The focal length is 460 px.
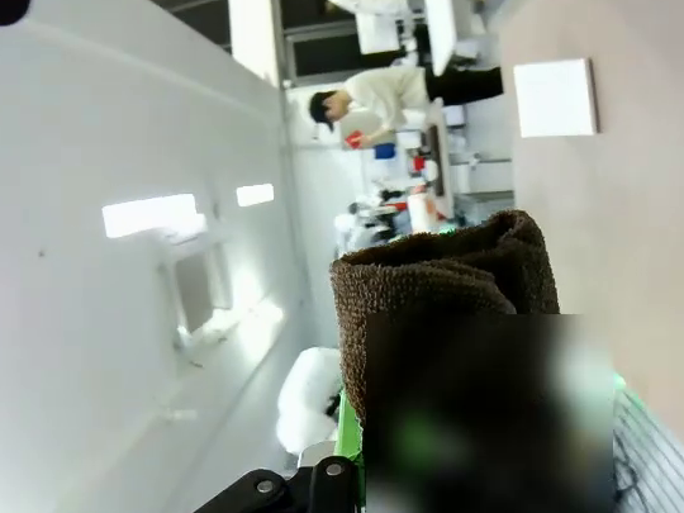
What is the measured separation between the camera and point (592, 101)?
0.53 m

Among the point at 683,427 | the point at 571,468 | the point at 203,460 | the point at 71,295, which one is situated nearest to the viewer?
the point at 571,468

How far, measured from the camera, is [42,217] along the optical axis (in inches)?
72.69

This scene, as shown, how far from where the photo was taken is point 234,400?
142.57 inches

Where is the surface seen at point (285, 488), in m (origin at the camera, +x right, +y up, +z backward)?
(-0.013, -0.051, -0.093)

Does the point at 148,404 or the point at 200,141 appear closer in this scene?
the point at 148,404

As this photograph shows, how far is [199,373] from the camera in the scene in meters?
3.14

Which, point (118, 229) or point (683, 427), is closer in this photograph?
point (683, 427)

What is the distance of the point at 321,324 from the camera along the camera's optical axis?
6332mm

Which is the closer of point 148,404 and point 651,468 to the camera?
point 651,468

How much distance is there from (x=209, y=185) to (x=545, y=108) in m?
3.51

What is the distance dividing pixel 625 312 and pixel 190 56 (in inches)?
154.26

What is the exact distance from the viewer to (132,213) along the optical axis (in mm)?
2618

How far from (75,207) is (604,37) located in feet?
7.71

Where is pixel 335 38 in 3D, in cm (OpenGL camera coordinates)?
(-12.9, 320.0, -629.5)

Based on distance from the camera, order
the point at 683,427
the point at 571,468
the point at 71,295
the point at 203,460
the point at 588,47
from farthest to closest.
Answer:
the point at 203,460 → the point at 71,295 → the point at 588,47 → the point at 683,427 → the point at 571,468

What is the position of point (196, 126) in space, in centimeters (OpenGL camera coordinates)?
(-122.0, 109.8, -366.3)

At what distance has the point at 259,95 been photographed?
5.47 meters

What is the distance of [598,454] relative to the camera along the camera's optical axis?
0.08m

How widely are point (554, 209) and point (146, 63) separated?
301.1 centimetres

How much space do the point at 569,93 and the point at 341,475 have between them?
2.010 ft

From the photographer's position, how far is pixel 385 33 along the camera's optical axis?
4832 millimetres

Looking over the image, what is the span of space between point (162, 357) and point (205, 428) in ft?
2.27
